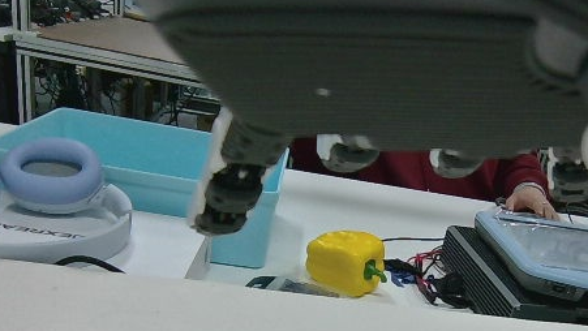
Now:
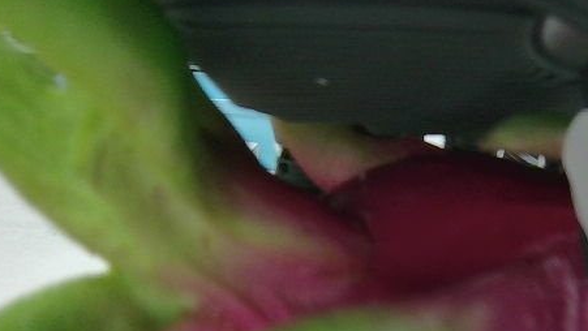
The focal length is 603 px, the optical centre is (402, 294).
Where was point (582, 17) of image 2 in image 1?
on the gripper
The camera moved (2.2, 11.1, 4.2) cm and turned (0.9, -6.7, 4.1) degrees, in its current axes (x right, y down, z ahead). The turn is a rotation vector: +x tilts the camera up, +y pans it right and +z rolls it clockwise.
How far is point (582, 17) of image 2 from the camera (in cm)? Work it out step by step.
In image 1: it moves with the camera, so can't triangulate
Estimated depth ≈ 6.8 cm
